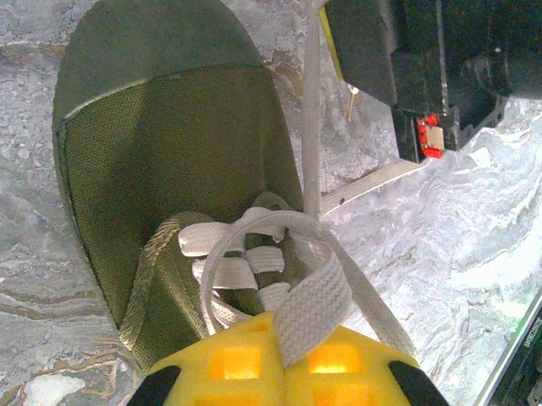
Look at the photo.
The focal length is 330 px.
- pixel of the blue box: Not found.
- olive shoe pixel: (169, 161)
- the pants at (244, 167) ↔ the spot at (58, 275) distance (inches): Not visible.
